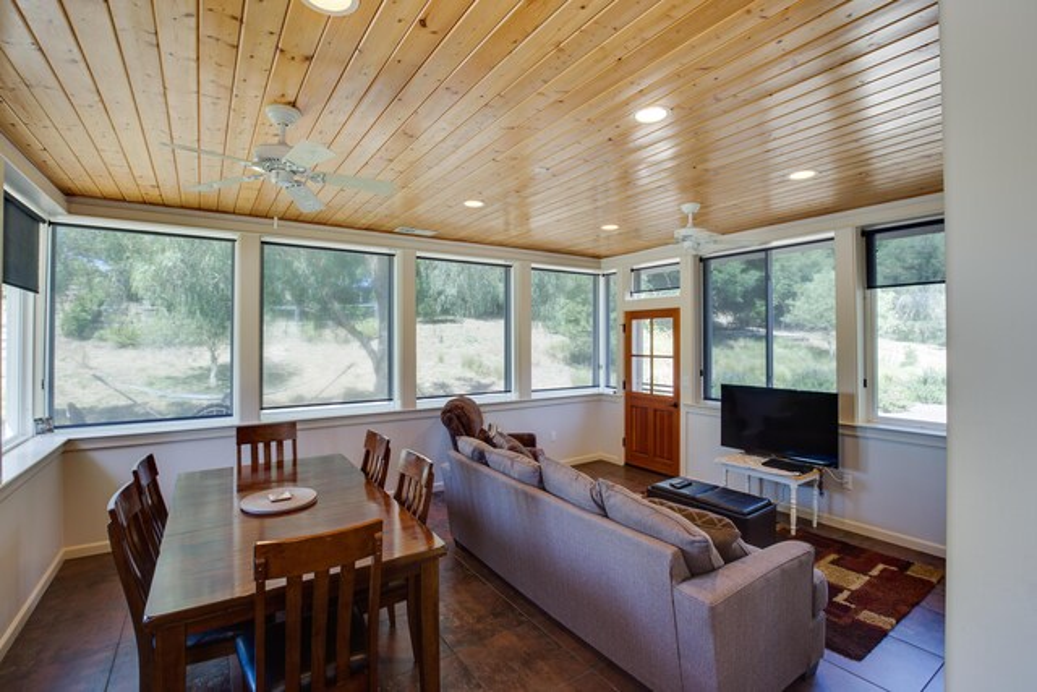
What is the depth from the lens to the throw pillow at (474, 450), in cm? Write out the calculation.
Opposite edges: (457, 437), (488, 463)
Real size parallel to the image plane ≈ 27.7 cm
Size in pixels = sqrt((488 - 457)^2 + (463 - 437)^2) = 40 px
Focal length ≈ 500 px
Distance = focal length * real size / size in pixels = 500 * 27.7 / 40 = 346.2 cm
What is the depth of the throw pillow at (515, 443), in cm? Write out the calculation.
Opposite edges: (489, 436), (536, 452)
Real size parallel to the image plane ≈ 35.3 cm
Size in pixels = sqrt((536 - 489)^2 + (452 - 436)^2) = 50 px
Distance = focal length * real size / size in pixels = 500 * 35.3 / 50 = 353.0 cm
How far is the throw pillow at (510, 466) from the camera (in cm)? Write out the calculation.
Opposite edges: (485, 452), (541, 478)
Real size parallel to the image plane ≈ 37.3 cm
Size in pixels = sqrt((541 - 485)^2 + (478 - 452)^2) = 62 px
Distance = focal length * real size / size in pixels = 500 * 37.3 / 62 = 300.8 cm
